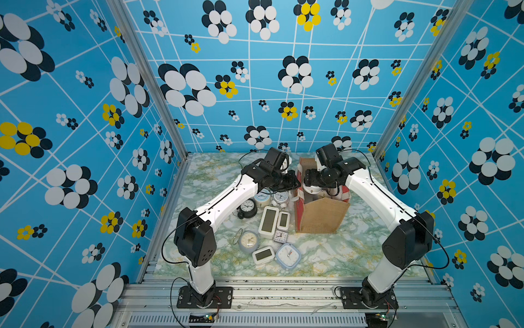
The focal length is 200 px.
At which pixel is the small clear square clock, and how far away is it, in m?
(280, 236), 0.881 m
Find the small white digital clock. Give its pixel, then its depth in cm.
(283, 223), 91.6 cm
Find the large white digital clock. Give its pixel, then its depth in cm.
(267, 227), 89.1 cm
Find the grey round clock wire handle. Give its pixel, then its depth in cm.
(248, 241), 84.7 cm
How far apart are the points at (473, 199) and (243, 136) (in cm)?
156.3
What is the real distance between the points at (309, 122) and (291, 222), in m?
0.547
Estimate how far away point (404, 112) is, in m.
0.997
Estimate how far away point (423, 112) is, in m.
0.898
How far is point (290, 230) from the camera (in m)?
0.923
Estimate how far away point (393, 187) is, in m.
1.119
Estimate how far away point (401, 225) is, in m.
0.458
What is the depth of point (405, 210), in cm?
47.8
